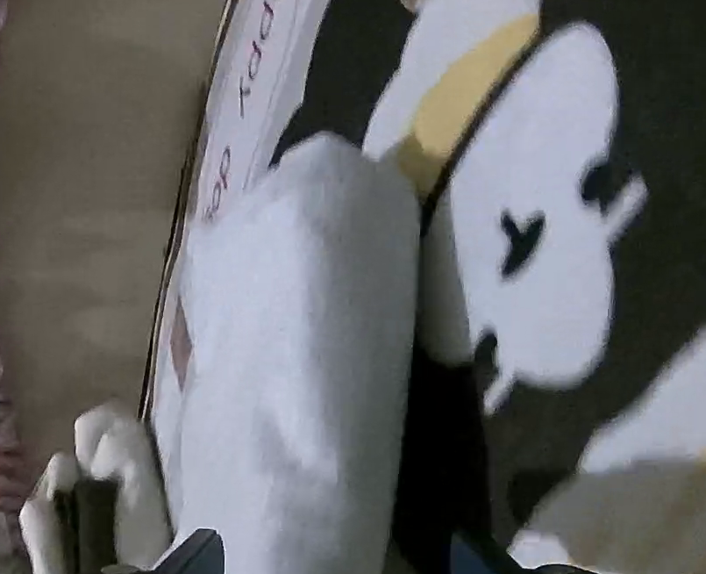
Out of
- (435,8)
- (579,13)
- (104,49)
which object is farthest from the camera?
(104,49)

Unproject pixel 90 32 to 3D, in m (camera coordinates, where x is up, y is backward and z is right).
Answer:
(0.195, -0.432, -0.188)

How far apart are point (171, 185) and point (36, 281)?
0.548 feet

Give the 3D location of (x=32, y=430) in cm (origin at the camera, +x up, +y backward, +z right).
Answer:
(-16.7, -73.3, -40.0)

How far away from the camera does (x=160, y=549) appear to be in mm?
607

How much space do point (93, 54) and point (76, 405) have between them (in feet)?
1.468

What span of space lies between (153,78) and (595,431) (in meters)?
0.438

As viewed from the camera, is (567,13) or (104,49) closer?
(567,13)

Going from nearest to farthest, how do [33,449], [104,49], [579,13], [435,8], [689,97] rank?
[689,97]
[579,13]
[435,8]
[104,49]
[33,449]

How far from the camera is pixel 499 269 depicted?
194 mm

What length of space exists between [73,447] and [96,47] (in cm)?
54.1

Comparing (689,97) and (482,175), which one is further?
(482,175)

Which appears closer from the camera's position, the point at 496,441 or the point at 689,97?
the point at 689,97

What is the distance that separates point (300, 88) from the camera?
33.1 centimetres

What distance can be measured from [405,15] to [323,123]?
0.079m

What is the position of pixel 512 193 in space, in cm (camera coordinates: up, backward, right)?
(2.8, -18.9, 4.7)

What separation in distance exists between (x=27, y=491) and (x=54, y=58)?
2.093ft

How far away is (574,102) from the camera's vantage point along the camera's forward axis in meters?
0.165

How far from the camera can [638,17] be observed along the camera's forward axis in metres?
0.144

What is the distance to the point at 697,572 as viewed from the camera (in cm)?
12.4

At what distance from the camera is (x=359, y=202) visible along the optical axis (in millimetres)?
218

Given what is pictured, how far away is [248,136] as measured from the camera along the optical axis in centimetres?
40.1

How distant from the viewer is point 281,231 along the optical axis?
0.229m
